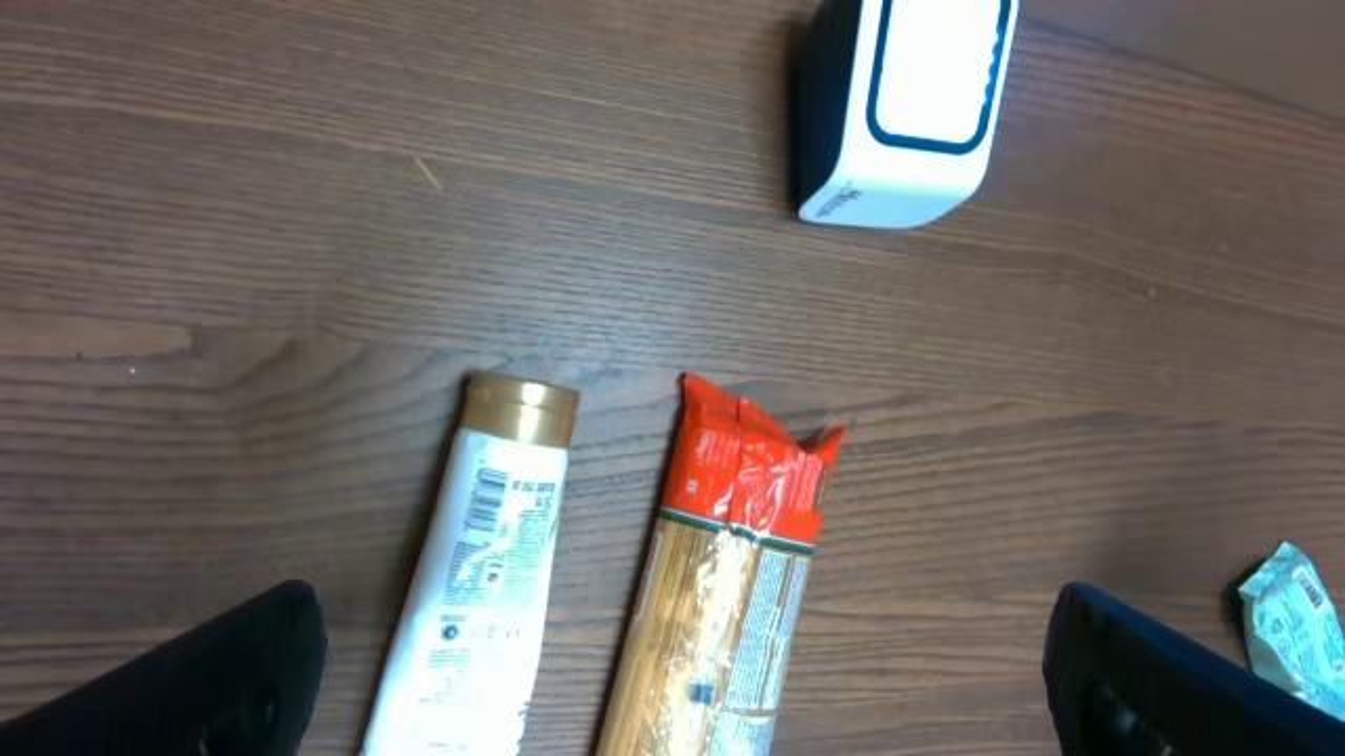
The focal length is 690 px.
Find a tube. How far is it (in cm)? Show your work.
Position in the image: (459, 670)
Edge pixels: (419, 561), (547, 591)
Size in pixels = √((547 − 419)² + (591 − 561)²) = 131 px
Real size ≈ 5.6 cm
Depth = focal length × real size / size in pixels = 690 × 5.6 / 131 = 29.5 cm
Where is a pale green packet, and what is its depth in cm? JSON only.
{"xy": [1295, 643], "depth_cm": 48.2}
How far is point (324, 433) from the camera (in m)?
0.30
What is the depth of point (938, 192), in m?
0.35
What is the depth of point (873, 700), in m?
0.39
